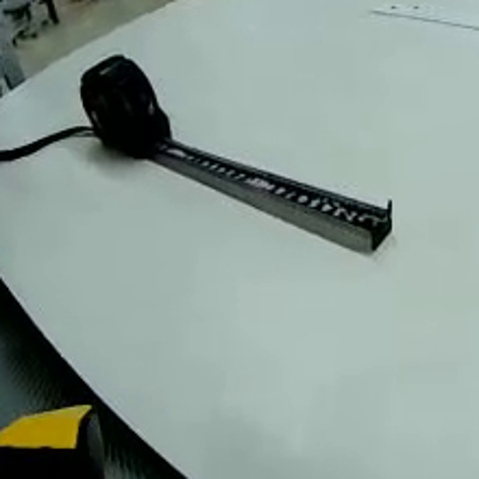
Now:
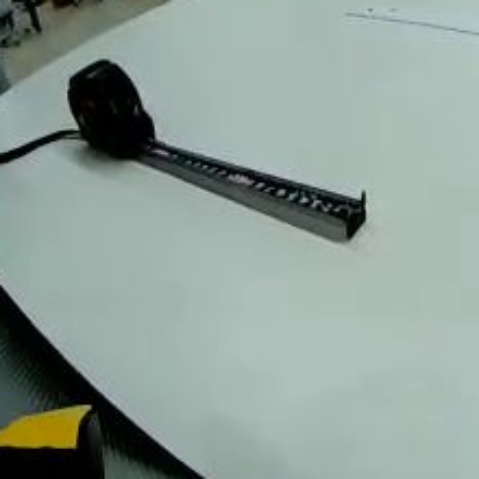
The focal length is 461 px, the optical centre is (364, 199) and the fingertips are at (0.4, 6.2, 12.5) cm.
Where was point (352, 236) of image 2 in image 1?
[375, 247]
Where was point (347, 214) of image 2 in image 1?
[371, 224]
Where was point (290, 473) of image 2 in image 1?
[296, 470]
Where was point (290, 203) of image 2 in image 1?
[311, 210]
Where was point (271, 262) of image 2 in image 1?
[288, 271]
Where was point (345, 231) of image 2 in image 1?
[368, 242]
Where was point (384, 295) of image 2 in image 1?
[405, 308]
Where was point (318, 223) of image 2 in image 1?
[340, 231]
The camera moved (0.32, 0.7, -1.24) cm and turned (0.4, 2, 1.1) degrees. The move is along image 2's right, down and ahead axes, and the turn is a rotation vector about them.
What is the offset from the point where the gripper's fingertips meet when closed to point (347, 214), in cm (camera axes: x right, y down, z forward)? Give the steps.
In image 1: (371, 224)
Lens distortion: too large to triangulate
Depth: about 29.9 cm
Right of the camera = (x - centre x) * depth / focal length = (347 - 364) * 29.9 / 461 = -1.1 cm
Down from the camera = (y - centre y) * depth / focal length = (214 - 199) * 29.9 / 461 = 1.0 cm
From the fingertips = (right, down, depth) - fingertips = (-1.1, 1.0, 29.9) - (0.4, 6.2, 12.5) = (-1.5, -5.2, 17.4) cm
Between the fingers? no
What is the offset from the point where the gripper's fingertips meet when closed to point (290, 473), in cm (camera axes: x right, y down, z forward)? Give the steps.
In image 1: (296, 470)
Lens distortion: too large to triangulate
Depth: about 18.6 cm
Right of the camera: about -3.4 cm
Down from the camera: about 12.8 cm
From the fingertips = (right, down, depth) - fingertips = (-3.4, 12.8, 18.6) - (0.4, 6.2, 12.5) = (-3.8, 6.6, 6.1) cm
Between the fingers? no
